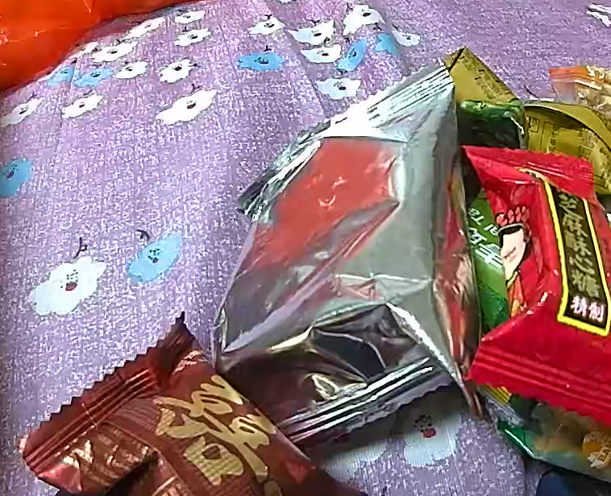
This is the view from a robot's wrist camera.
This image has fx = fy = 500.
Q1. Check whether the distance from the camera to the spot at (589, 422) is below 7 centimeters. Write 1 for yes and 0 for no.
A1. 0

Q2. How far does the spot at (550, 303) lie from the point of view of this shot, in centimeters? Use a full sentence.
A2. The spot at (550, 303) appears at a camera distance of 7.8 centimeters.

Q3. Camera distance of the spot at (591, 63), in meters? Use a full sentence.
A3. From the lens, the spot at (591, 63) is about 0.250 meters away.

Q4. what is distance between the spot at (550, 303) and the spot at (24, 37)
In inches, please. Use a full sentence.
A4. Going straight from the spot at (550, 303) to the spot at (24, 37) covers 12.1 inches.

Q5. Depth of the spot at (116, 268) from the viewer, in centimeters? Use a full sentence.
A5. The range from the camera to the spot at (116, 268) is 15.4 centimeters.

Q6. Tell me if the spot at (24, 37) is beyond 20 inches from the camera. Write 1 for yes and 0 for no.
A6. 0

